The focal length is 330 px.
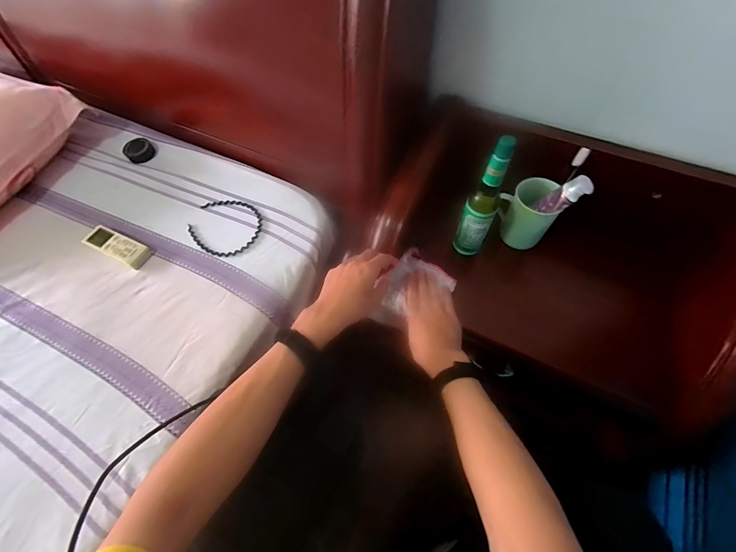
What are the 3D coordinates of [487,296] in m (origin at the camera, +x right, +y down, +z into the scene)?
(0.305, 0.052, 0.840)

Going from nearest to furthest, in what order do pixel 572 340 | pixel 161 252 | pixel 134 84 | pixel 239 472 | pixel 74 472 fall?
pixel 239 472
pixel 74 472
pixel 161 252
pixel 572 340
pixel 134 84

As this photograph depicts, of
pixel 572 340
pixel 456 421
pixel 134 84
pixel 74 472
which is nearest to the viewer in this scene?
pixel 456 421

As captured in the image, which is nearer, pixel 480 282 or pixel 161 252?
pixel 161 252

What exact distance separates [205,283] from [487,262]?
636 mm

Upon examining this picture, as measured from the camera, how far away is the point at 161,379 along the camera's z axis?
49.3 centimetres

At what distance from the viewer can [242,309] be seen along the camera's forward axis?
53.7 centimetres

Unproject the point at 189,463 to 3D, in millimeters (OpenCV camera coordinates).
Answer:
(-169, 177, 310)

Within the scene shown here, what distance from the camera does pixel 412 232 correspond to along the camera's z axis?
0.70m

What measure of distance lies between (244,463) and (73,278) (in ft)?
1.63

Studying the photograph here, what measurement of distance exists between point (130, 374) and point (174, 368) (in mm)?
69

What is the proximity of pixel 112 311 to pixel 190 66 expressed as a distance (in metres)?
0.88

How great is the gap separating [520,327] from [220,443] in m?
0.71

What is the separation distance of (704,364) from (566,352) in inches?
11.91

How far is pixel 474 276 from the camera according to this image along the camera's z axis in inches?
33.06

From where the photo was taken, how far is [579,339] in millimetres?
732

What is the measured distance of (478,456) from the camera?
1.126 feet

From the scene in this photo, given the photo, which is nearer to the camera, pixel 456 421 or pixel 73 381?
pixel 456 421

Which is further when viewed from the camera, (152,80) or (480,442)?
(152,80)

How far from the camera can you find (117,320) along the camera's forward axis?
1.776 ft

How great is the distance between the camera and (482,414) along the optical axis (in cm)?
36.7

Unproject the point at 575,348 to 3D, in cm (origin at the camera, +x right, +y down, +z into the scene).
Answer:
(46.3, 16.1, 73.5)

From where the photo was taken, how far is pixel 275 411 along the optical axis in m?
0.36
